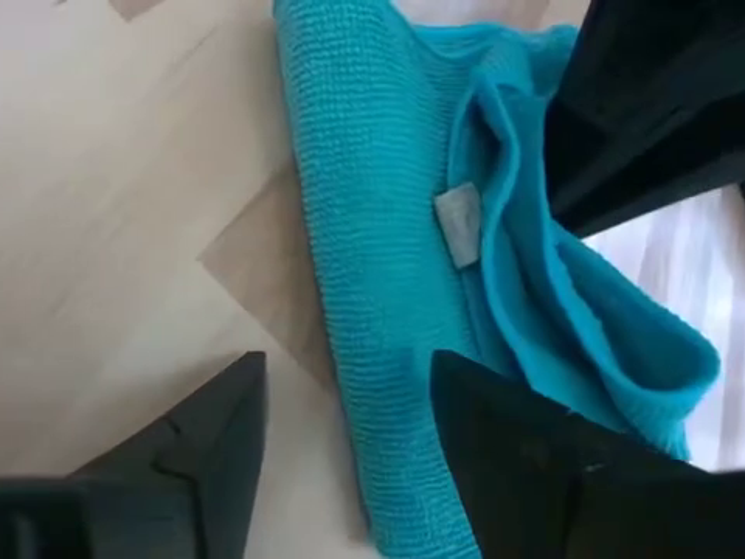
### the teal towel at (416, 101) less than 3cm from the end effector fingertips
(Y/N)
N.

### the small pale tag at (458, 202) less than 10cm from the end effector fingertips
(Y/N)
Y.

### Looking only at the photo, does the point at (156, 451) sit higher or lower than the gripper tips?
Lower.

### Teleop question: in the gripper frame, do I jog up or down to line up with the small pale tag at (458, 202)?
Up.

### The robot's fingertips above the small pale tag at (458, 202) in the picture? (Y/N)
N.

